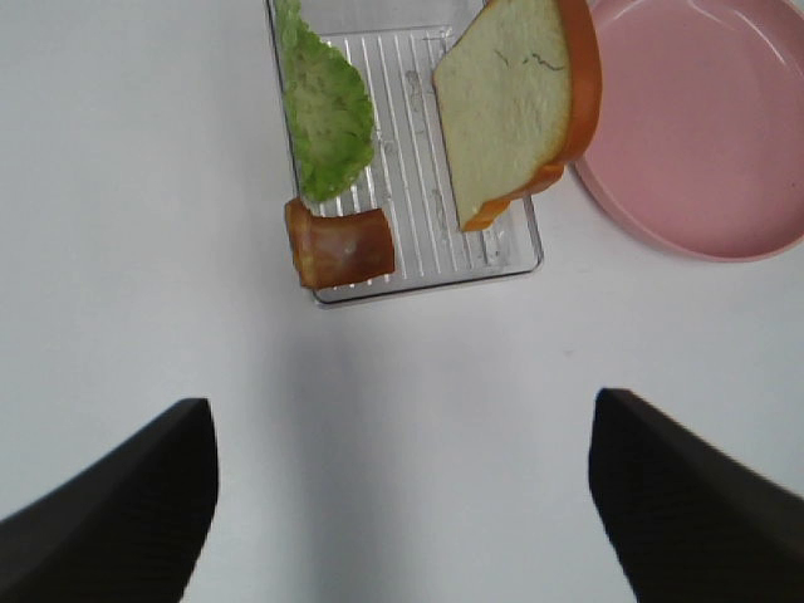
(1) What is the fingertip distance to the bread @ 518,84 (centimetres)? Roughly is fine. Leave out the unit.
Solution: 24
